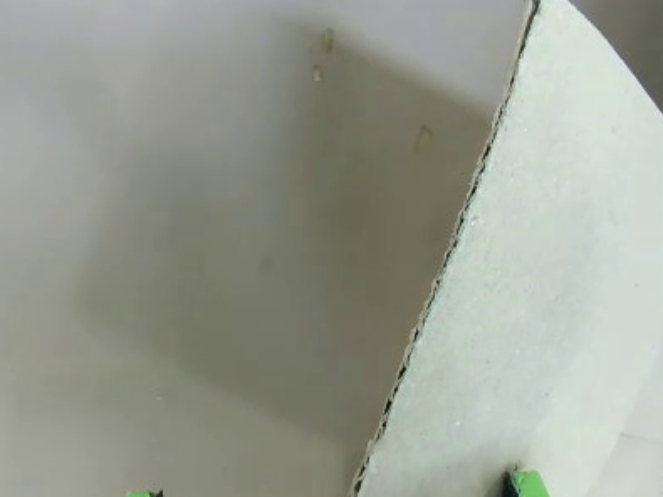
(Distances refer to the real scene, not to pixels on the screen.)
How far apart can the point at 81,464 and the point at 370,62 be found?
20.7 centimetres

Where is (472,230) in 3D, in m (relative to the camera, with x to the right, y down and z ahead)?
(0.025, -0.003, 0.106)

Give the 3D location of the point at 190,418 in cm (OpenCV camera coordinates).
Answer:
(-5.9, 7.1, 24.5)

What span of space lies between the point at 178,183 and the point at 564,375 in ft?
0.508

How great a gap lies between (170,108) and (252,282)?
7.6cm

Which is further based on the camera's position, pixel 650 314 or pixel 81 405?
pixel 81 405

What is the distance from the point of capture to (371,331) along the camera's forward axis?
10.36 inches

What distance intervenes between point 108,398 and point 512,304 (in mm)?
179

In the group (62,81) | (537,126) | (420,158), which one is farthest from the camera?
(420,158)

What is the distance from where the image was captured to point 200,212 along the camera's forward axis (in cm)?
23.1

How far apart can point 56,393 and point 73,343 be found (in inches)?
0.92

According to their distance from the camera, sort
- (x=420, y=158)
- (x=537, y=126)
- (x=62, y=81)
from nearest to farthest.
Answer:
(x=537, y=126), (x=62, y=81), (x=420, y=158)

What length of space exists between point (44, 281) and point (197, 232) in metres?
0.063

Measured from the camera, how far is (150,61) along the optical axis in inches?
8.44

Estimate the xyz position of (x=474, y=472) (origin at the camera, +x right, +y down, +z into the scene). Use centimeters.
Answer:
(3.2, 4.9, 12.6)

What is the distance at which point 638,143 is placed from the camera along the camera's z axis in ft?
0.426

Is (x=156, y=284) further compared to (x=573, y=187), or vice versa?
(x=156, y=284)

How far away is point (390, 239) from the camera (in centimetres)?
25.8

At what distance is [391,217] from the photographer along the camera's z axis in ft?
0.840

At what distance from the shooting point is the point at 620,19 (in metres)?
0.277

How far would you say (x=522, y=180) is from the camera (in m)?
0.110

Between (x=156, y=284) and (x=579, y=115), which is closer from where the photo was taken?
(x=579, y=115)

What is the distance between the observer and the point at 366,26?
23.8cm
